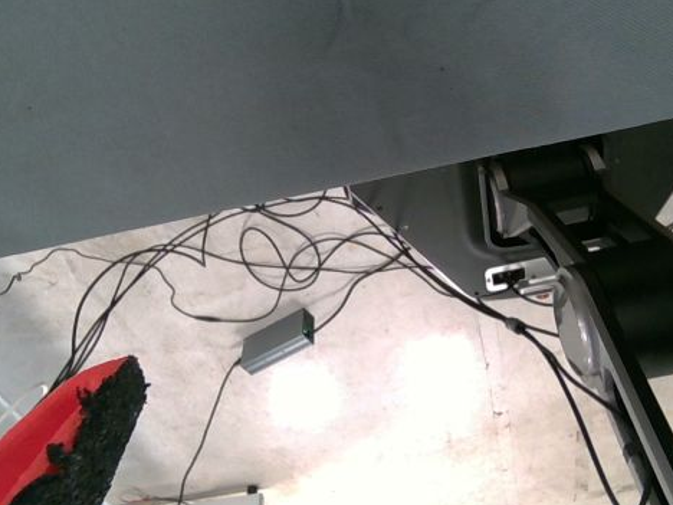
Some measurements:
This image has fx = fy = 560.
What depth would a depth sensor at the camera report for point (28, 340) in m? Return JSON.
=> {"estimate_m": 1.43}
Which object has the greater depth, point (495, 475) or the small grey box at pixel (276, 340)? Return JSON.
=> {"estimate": "point (495, 475)"}
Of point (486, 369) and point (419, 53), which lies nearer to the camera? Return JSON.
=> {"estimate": "point (419, 53)"}
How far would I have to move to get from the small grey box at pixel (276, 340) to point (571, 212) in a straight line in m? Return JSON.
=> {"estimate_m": 0.79}
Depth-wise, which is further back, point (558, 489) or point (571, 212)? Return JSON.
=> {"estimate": "point (558, 489)"}
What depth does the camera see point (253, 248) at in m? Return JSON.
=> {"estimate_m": 1.23}
